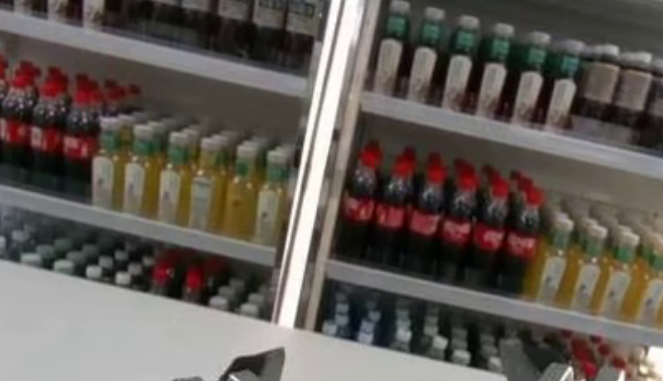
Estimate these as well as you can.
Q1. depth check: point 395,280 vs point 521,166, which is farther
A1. point 521,166

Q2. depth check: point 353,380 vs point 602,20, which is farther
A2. point 602,20

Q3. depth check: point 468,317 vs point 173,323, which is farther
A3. point 468,317

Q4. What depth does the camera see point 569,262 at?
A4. approx. 1.107 m

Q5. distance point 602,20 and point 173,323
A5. approx. 1.225 m

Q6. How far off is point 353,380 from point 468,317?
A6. approx. 0.911 m

